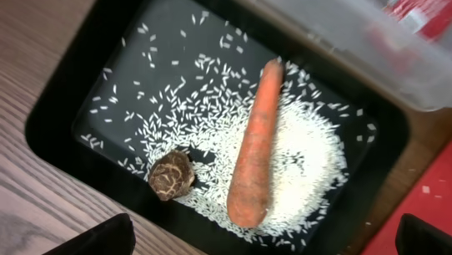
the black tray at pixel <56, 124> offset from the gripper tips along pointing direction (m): 0.14
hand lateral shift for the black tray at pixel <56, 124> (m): left by 0.18
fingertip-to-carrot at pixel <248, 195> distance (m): 0.13
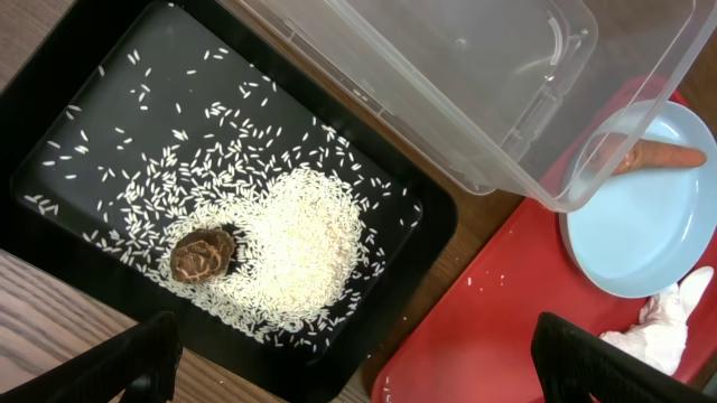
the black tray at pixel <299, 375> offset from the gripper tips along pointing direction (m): 0.12
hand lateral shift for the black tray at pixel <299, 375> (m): left by 0.05
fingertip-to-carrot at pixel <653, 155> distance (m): 0.35
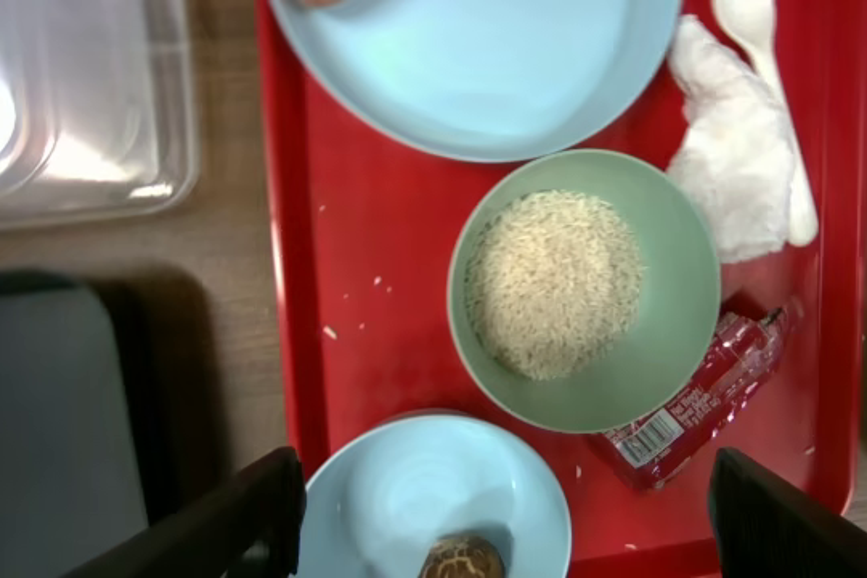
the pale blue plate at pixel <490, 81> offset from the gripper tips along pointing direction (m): 0.19
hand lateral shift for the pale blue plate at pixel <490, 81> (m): left by 0.01
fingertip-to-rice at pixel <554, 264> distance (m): 0.16
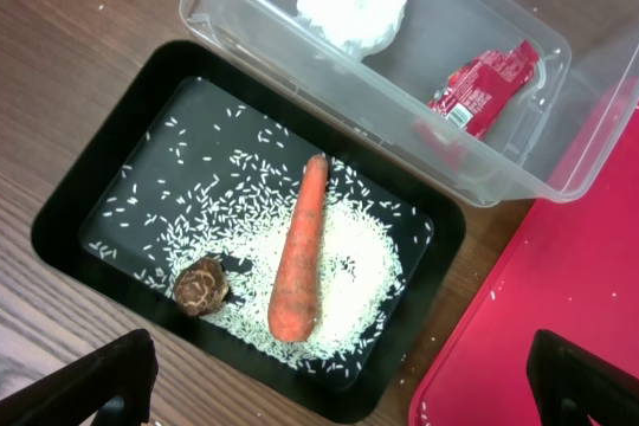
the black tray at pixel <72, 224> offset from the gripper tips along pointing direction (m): 0.18
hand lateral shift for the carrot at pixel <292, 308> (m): left by 0.04
